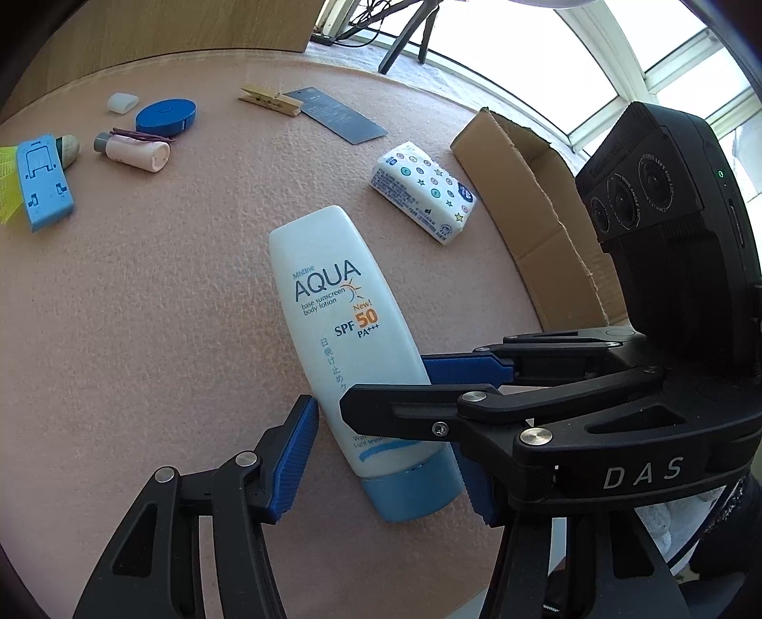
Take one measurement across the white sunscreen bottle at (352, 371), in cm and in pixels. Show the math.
Physical size ≈ 4.6 cm
Edge pixels: (311, 391), (414, 342)
Apparent size = √((414 - 311)² + (391 - 342)²) = 114 px
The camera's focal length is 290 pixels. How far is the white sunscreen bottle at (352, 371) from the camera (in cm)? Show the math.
Distance from the camera = focal length · physical size / apparent size = 290 · 4.6 / 114 = 11.7 cm
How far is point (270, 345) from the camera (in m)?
0.135
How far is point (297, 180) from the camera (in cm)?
17.3
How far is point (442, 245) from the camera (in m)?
0.212
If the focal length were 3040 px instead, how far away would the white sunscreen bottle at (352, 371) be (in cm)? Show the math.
Distance from the camera = focal length · physical size / apparent size = 3040 · 4.6 / 114 = 122.7 cm
